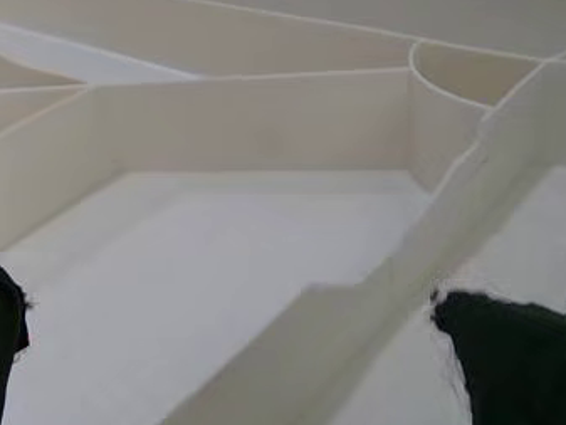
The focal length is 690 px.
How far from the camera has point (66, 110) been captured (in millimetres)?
224

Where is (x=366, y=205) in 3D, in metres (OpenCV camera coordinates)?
(0.025, -0.002, 0.216)

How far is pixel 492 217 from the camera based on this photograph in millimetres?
187

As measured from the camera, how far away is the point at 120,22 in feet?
1.048

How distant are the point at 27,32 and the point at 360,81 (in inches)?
9.00

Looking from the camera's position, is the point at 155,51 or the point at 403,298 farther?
the point at 155,51

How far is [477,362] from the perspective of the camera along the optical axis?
95 millimetres

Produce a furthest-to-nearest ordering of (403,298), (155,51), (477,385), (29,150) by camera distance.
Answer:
(155,51)
(29,150)
(403,298)
(477,385)

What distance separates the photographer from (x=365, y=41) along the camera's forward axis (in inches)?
9.51

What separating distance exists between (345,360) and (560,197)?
8.1 centimetres

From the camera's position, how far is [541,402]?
7.9 centimetres

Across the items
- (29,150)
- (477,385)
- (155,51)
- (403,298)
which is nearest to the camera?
(477,385)

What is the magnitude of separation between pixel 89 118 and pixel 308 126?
0.074 metres

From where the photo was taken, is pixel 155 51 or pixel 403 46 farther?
pixel 155 51

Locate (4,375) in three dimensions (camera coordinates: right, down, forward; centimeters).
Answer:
(-3.8, 2.2, 9.0)

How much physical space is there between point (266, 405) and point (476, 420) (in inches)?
2.09

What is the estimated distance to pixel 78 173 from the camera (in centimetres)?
23.1

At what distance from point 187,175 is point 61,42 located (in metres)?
0.158

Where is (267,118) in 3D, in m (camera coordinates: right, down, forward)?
(-0.005, -0.031, 0.225)

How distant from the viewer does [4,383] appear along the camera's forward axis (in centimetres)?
9.0

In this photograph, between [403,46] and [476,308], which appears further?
[403,46]

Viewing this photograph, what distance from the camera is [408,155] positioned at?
223 mm

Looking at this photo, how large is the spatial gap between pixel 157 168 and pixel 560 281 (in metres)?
0.134
